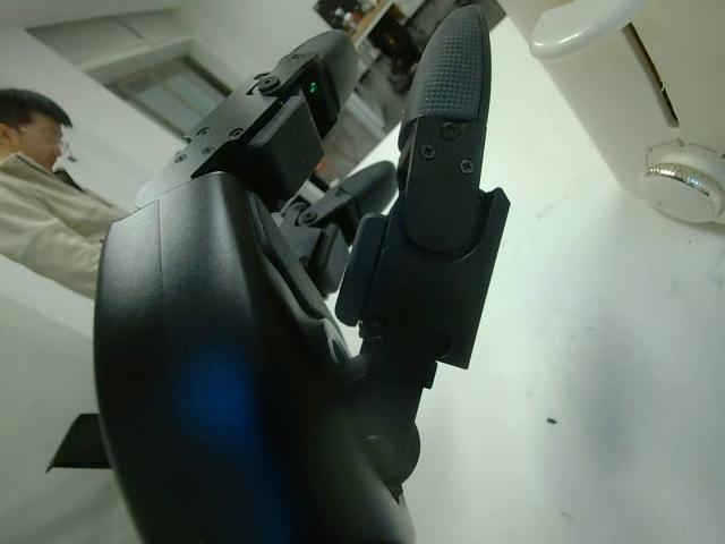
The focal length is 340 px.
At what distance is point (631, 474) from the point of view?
111mm

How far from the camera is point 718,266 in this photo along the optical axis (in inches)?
4.61

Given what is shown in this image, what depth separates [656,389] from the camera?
0.381ft

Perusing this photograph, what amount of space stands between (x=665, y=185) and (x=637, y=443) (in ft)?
0.29

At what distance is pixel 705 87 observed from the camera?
0.08 meters

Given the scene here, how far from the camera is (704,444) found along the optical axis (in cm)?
9.9

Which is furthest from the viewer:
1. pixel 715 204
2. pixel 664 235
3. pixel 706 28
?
pixel 664 235

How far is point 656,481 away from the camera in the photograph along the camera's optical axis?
0.10m

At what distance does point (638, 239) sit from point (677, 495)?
9.8 cm

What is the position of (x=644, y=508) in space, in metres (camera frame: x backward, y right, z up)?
(-0.103, 0.092, -0.078)

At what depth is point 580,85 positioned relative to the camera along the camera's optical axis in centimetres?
11.6

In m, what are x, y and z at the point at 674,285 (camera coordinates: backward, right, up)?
(-0.126, 0.122, -0.008)

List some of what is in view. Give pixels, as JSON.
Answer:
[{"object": "person", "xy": [40, 192]}]

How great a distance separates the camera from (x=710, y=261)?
4.72 inches

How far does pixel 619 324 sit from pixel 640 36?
0.342ft

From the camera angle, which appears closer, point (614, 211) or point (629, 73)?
point (629, 73)

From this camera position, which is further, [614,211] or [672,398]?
[614,211]

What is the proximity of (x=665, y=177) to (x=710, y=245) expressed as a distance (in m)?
0.04
